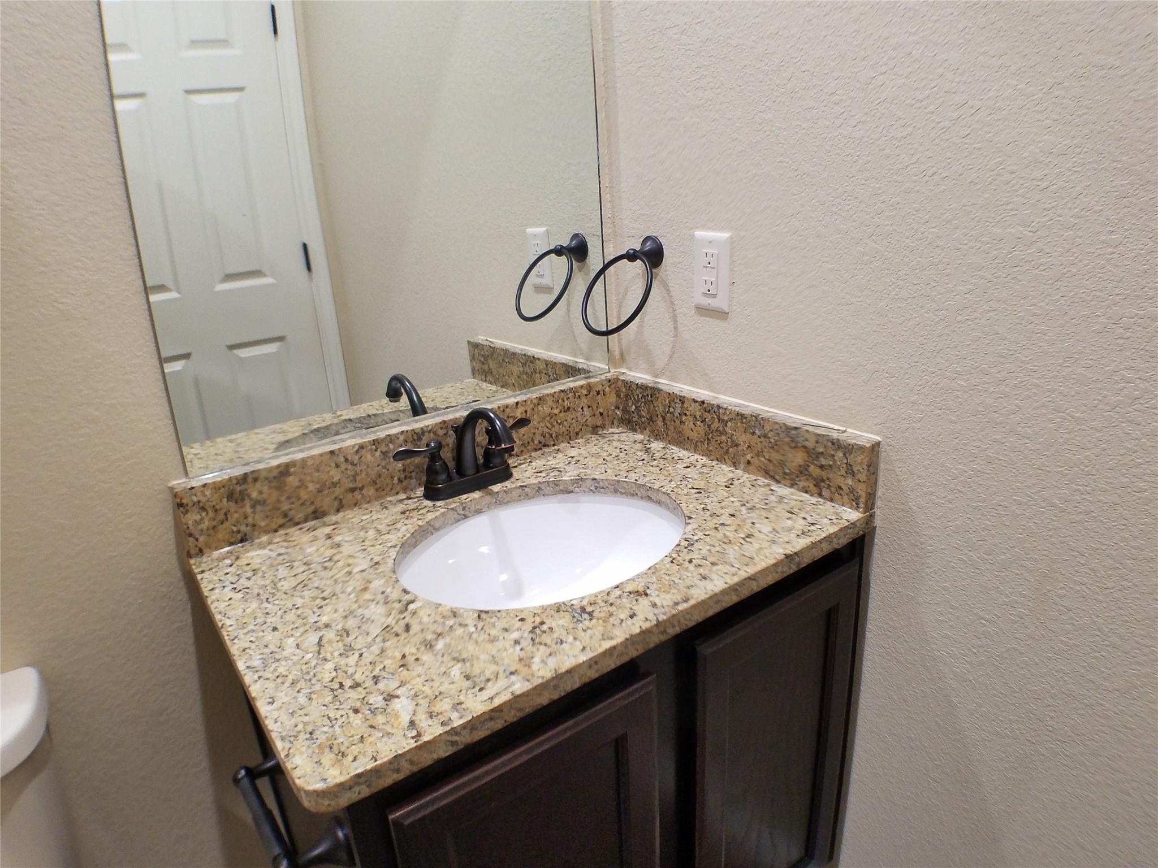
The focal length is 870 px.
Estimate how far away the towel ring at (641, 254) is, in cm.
141.7
